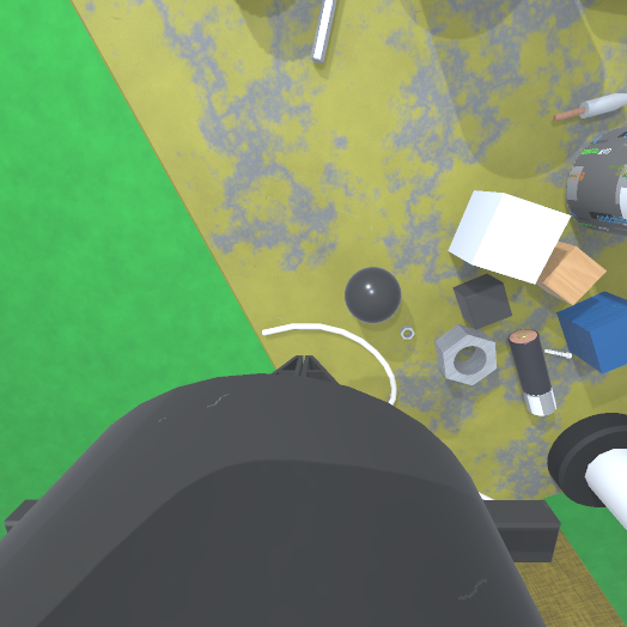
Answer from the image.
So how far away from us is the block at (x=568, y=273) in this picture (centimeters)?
Approximately 23.4 cm.
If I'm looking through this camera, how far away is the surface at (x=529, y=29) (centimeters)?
Approximately 21.2 cm.
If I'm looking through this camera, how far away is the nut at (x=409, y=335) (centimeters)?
Approximately 28.1 cm.
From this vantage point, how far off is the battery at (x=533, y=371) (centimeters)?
Approximately 27.1 cm.
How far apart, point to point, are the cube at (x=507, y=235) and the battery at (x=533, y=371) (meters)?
Approximately 0.119 m.
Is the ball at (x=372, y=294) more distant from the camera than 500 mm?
No.
